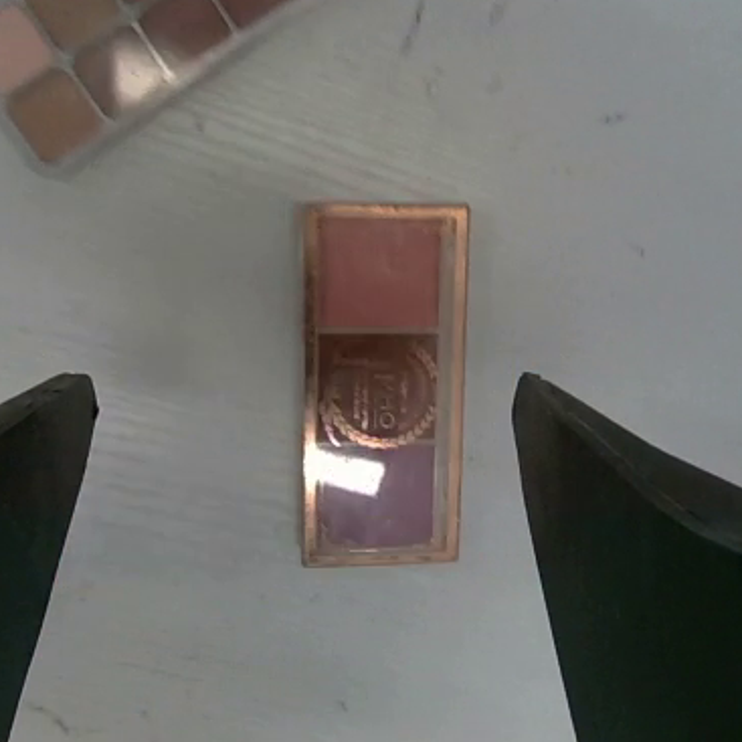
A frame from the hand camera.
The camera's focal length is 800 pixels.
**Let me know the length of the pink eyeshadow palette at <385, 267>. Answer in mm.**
105

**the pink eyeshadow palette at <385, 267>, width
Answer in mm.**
45

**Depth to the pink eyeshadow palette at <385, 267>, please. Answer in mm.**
223

